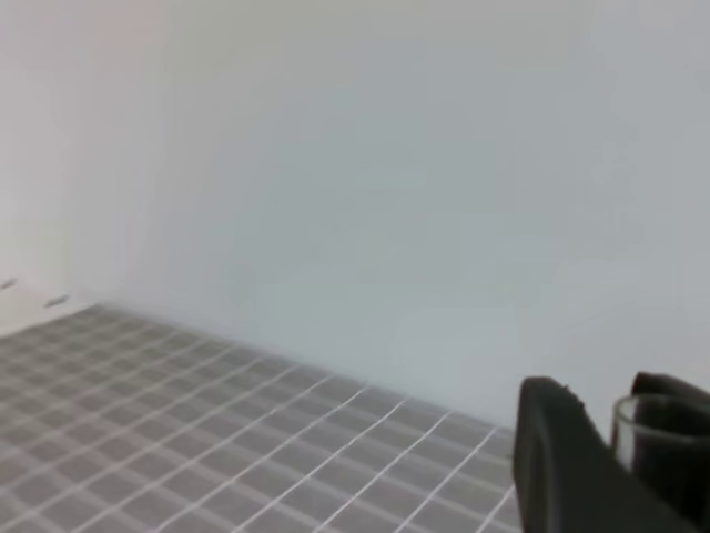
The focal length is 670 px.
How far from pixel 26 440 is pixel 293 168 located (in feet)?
1.195

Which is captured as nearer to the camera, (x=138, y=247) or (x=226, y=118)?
(x=226, y=118)

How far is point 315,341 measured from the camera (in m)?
0.753

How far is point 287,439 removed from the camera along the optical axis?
61.6cm

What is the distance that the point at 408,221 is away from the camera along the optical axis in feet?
2.104

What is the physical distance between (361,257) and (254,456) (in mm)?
224

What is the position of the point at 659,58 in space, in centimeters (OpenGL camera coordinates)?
(22.6, 16.2, -48.6)

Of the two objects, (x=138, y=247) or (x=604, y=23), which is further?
(x=138, y=247)

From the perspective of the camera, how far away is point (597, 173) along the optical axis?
532 mm

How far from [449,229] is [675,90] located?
0.693ft

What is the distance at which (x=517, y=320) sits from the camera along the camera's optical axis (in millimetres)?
605

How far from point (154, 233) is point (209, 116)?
7.50 inches

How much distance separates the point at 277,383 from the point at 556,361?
0.951ft

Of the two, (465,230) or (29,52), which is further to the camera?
(29,52)

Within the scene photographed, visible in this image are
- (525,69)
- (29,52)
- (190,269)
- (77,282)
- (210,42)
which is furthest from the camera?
(77,282)

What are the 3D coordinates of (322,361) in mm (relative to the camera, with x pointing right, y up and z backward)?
(-24, -86, -754)

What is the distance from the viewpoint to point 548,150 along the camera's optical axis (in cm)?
54.8

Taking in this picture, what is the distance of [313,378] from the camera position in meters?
0.737

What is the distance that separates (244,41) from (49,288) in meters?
0.566

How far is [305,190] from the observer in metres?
0.703

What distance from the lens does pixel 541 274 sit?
580 mm

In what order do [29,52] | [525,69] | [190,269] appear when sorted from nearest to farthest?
[525,69] → [190,269] → [29,52]

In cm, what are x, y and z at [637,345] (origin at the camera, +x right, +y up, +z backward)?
(23.8, -4.9, -55.0)
